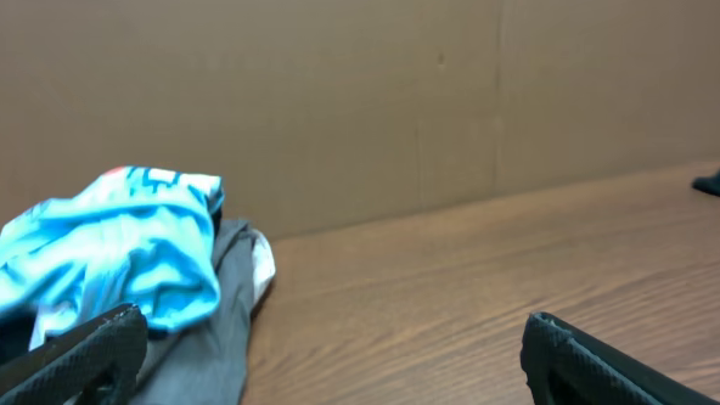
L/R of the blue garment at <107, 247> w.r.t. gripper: left
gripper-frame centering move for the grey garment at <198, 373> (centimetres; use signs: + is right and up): [-12, -23]
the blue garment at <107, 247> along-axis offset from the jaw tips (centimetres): 20
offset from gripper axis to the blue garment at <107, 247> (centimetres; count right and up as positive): [-19, -11]
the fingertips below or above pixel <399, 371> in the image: above
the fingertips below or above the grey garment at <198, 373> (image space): above
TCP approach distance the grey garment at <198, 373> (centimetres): 17
